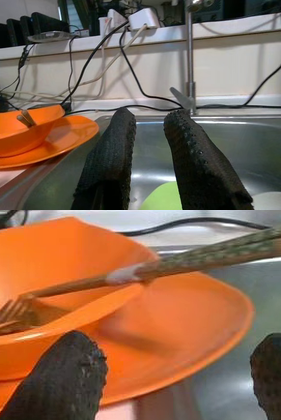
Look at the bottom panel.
(1) Relative to the camera, is point (15, 397) nearer than point (118, 303)?
Solution: yes
(2) Does point (202, 292) sit beyond the 10 cm mark from the camera?
Solution: yes
(3) what depth is point (223, 256) at
Answer in a sentence.
Solution: The depth of point (223, 256) is 18.9 cm.
(4) how far past point (262, 237) is point (237, 411), depth-wise
Answer in a sentence.
Solution: Relative to point (262, 237), point (237, 411) is further back by 31.4 cm.
(5) Please tell me the depth of point (226, 261) as seen from the camera. Answer in a sentence.
Solution: The distance from the camera to point (226, 261) is 19.0 cm.
(6) In three-dimensional space, how far apart are point (226, 261) and point (15, 397)? Tell me briefly.
Solution: Straight-line distance, point (226, 261) to point (15, 397): 13.5 cm.
(7) Q: distance between point (223, 256) and point (262, 237)? Answer in a sentence.
Solution: The straight-line distance between point (223, 256) and point (262, 237) is 2.1 cm.
